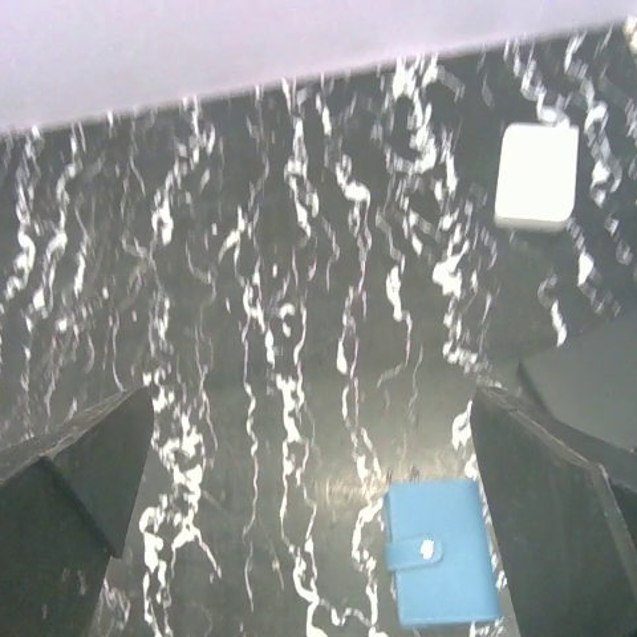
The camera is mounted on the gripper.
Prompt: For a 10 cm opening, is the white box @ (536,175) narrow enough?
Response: yep

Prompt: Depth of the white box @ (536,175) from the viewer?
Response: 22.0 in

